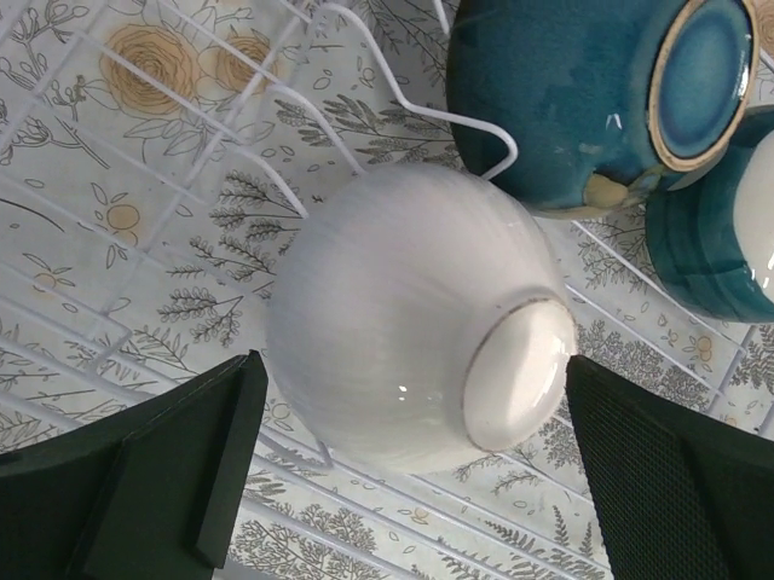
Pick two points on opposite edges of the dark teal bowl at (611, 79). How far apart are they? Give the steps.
Physical span ≈ 10.8 cm
Edge pixels: (449, 108), (743, 108)
Span in pixels = 743 - 449 = 294 px
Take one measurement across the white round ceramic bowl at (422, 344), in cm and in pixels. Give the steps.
Physical span ≈ 10.1 cm
Edge pixels: (364, 176), (464, 462)
Span in pixels = sqrt((464 - 364)^2 + (462 - 176)^2) = 303 px
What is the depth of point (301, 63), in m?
0.244
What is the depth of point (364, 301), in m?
0.152
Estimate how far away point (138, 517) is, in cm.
8.3
